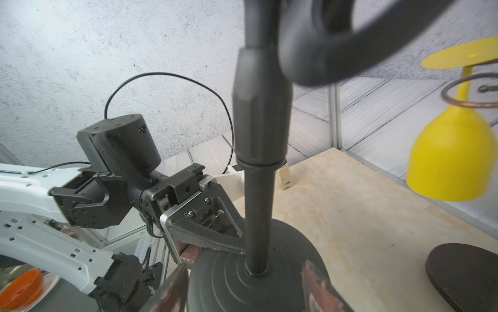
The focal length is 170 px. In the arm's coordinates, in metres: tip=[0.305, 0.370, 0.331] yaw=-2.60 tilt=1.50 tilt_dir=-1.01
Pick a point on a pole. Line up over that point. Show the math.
Pole: at (256, 215)
Going straight down, the gripper lands at: (263, 301)
Gap right in the picture ≈ 0.011 m (measured in the arm's xy plane; from this camera angle, the point appears left of the landing spot)
Gap up in the picture ≈ 0.013 m
Picture right, in the arm's axes = (cos(yaw), sin(yaw)) = (cos(-2.60), sin(-2.60)) = (-0.857, -0.516)
Picture up, in the arm's axes = (-sin(yaw), cos(yaw)) = (0.516, -0.857)
Move = gap right × picture right + gap up × picture up = 0.011 × (-0.857, -0.516) + 0.013 × (0.516, -0.857) = (-0.003, -0.017) m
New position = tip + move = (0.305, 0.370) + (-0.003, -0.017) = (0.302, 0.353) m
Length of the move = √((-0.003)² + (-0.017)²) = 0.017 m
Lined up already (within 0.02 m)? 0.017 < 0.02, so yes
